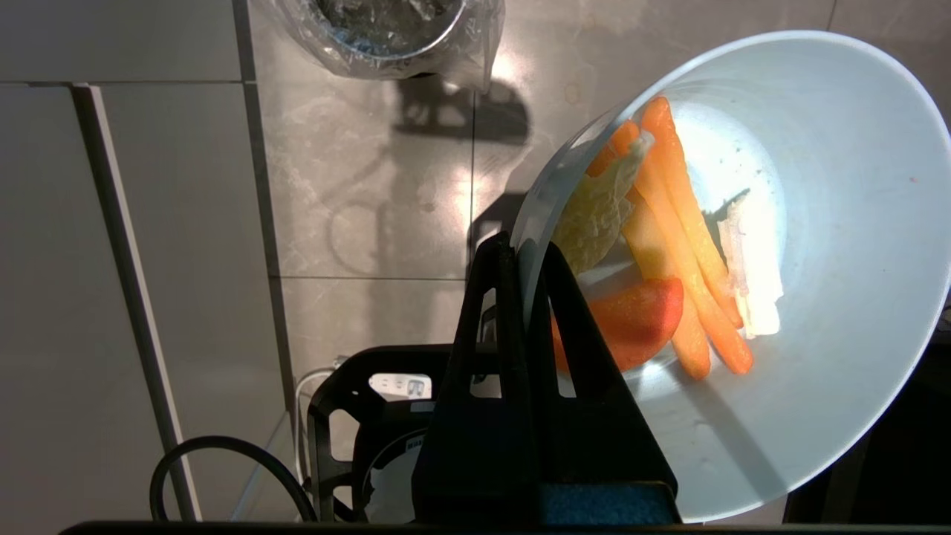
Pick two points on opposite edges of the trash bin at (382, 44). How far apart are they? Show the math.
Actual size ~ 23.8 cm
Edges: (298, 44), (498, 44)
Size in pixels = 498 - 298 = 200 px
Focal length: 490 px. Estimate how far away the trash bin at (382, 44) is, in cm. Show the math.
Distance = focal length * actual size / size in pixels = 490 * 23.8 / 200 = 58.3 cm
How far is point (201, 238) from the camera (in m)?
0.612
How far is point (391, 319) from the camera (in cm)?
98.1
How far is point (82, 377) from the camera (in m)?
0.418
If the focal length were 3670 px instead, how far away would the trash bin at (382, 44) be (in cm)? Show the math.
Distance = focal length * actual size / size in pixels = 3670 * 23.8 / 200 = 436.7 cm
